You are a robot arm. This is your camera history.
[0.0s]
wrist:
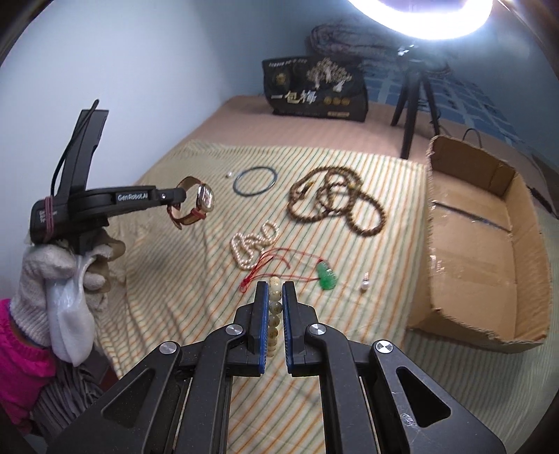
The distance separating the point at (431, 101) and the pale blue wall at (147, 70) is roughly 0.627 m.
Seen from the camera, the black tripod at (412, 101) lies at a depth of 0.246 m.
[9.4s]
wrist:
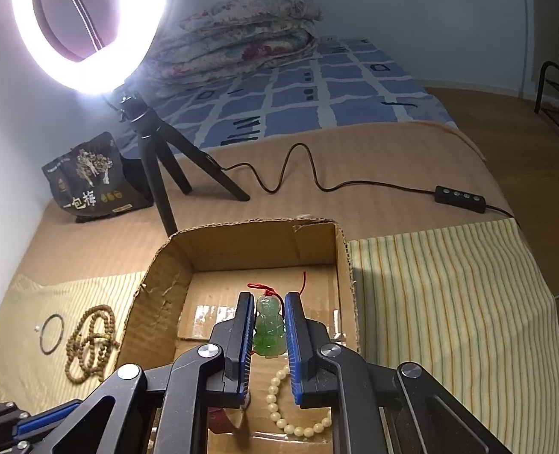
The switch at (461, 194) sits 0.259 m from the camera.
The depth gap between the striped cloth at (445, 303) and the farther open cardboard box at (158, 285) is 0.033 m.
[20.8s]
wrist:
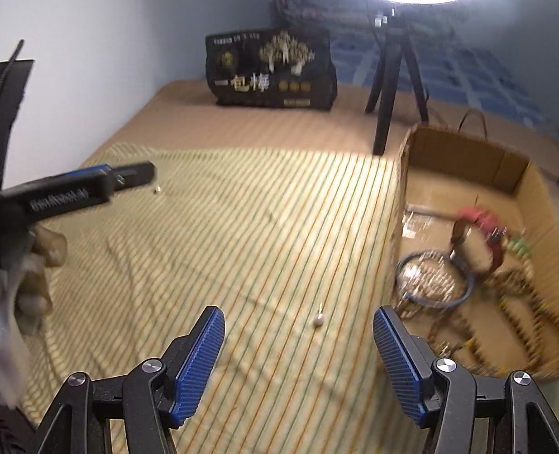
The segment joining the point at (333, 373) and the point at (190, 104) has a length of 0.569 m.
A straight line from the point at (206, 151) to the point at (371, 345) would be 0.336 m long.
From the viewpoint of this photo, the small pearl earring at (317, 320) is 0.213 m away.
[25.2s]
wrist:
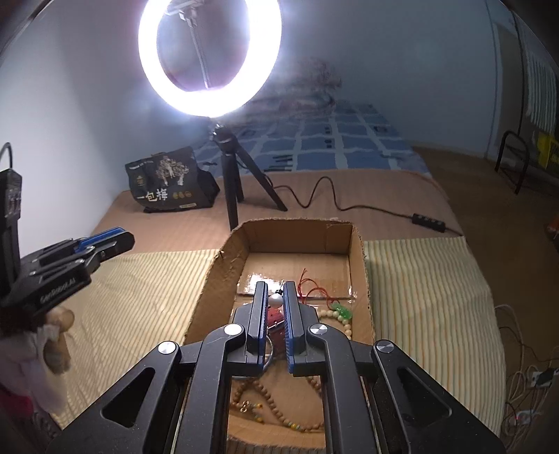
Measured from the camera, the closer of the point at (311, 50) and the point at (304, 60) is the point at (304, 60).
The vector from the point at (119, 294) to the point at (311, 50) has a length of 1.589 m.
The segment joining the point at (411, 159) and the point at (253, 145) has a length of 0.545 m.
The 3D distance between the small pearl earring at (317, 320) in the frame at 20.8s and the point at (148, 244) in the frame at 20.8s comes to 0.208 m.
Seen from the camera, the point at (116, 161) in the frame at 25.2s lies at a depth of 0.596 m.
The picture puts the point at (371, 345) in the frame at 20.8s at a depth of 0.194 m.
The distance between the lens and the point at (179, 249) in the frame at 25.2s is 0.388 m.
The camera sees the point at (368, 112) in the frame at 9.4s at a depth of 0.468 m.
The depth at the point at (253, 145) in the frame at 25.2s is 0.752 m.
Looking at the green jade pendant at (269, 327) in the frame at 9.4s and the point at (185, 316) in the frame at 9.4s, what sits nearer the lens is the green jade pendant at (269, 327) in the frame at 9.4s.
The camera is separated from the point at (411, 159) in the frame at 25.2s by 0.522 m.
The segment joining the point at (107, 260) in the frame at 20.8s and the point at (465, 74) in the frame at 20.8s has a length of 0.982 m.
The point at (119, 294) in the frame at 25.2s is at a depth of 0.321 m.
